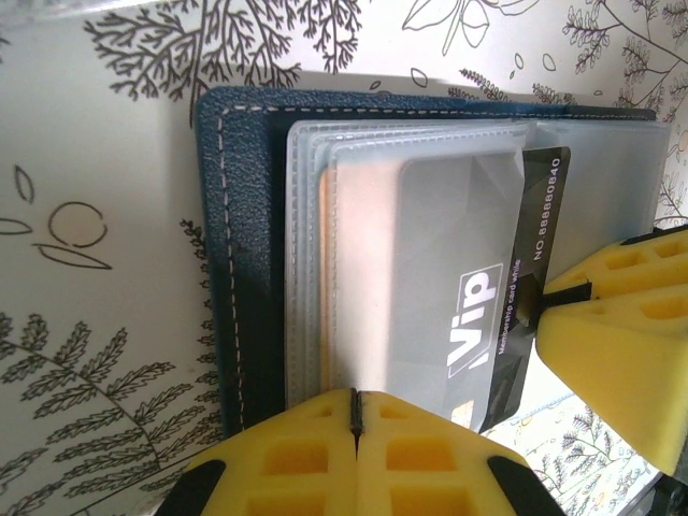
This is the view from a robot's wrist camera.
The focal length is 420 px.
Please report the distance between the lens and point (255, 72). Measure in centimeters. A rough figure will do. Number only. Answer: 7
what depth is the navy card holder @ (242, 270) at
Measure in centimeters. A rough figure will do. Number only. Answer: 7
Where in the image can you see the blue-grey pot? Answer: not in the image
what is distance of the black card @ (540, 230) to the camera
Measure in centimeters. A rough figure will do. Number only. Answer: 11
